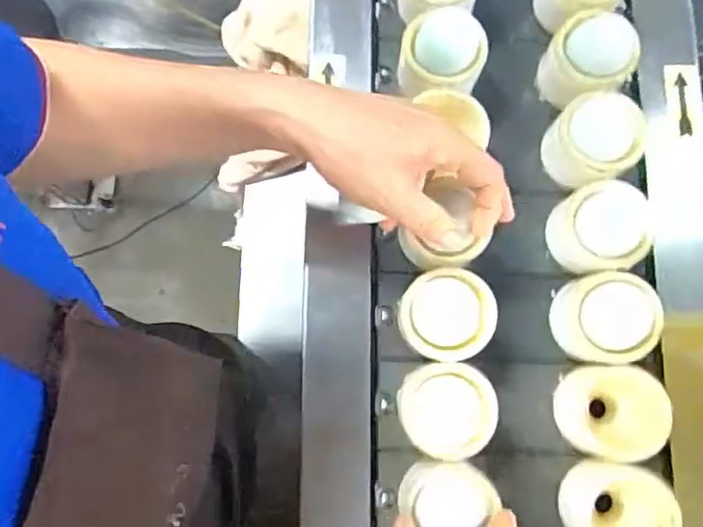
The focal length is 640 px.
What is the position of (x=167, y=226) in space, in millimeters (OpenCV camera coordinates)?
(-444, -88, 1531)

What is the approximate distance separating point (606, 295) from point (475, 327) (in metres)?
0.088

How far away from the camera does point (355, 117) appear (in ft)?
1.159

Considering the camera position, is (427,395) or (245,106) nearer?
(245,106)

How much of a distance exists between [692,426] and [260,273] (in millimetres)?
688

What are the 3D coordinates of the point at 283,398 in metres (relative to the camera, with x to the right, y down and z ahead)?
(-0.075, 0.148, 0.697)

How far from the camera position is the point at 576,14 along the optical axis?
1.506ft

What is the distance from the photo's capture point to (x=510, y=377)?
45.5cm

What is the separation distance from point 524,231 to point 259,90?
232 mm

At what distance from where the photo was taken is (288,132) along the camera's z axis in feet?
1.155

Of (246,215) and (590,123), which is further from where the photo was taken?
(246,215)

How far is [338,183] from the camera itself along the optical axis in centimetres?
36.0

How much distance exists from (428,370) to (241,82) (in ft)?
0.697

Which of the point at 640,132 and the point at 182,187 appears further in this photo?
the point at 182,187

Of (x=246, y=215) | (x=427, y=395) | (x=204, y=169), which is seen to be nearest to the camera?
(x=427, y=395)

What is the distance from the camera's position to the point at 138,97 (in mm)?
357

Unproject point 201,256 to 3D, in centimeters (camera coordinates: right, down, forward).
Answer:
(-36.8, -1.7, 155.2)

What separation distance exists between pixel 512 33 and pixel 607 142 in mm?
140

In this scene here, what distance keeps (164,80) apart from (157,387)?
0.610 feet

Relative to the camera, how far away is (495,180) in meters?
0.383

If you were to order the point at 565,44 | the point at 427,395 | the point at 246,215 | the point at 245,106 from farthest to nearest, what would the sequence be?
the point at 246,215 > the point at 565,44 > the point at 427,395 > the point at 245,106

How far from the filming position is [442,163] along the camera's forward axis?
36.7 centimetres

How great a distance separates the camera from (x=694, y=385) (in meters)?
0.456
